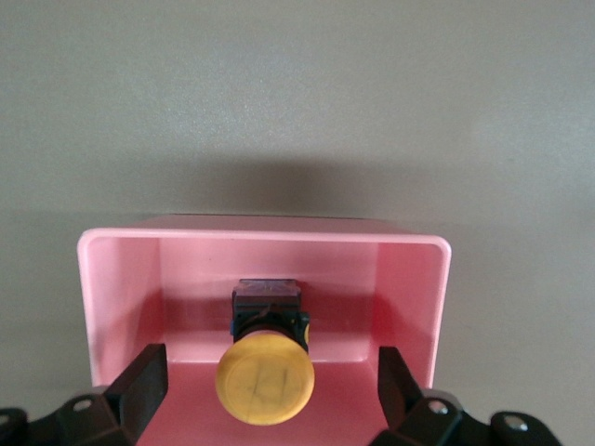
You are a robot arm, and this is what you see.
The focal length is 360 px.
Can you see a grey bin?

No.

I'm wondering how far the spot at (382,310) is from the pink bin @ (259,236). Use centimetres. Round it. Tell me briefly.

Around 10 centimeters.

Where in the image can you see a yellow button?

(265,379)

